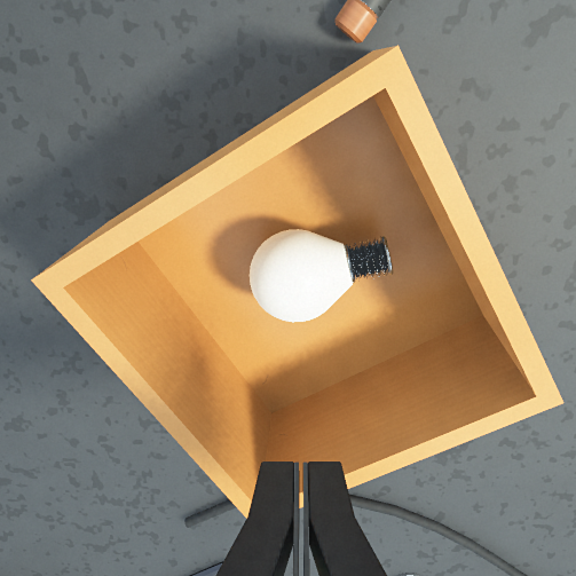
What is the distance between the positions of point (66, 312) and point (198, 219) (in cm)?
5.8

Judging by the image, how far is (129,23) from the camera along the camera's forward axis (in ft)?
0.498

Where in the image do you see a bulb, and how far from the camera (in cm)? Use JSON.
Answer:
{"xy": [310, 271], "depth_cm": 14.9}

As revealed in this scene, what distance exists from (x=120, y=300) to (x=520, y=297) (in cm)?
14.7

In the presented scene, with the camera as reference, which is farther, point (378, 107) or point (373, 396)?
point (373, 396)

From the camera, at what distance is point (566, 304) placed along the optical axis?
18.4cm

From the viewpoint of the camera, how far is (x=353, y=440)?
0.168 metres

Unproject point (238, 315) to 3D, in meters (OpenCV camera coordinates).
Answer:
(-0.020, 0.011, 0.191)

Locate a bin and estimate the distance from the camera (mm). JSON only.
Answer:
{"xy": [339, 367], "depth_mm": 199}

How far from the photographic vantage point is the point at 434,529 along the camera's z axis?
0.234m

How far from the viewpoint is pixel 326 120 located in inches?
4.33

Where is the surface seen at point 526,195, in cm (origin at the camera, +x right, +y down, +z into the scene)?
(8.4, -3.3, 16.7)

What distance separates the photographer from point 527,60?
149 millimetres

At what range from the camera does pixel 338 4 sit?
0.478 ft

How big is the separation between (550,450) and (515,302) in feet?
0.418

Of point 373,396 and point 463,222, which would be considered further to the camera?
point 373,396

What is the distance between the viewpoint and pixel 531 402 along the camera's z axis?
0.460 ft

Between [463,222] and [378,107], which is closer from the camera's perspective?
[463,222]
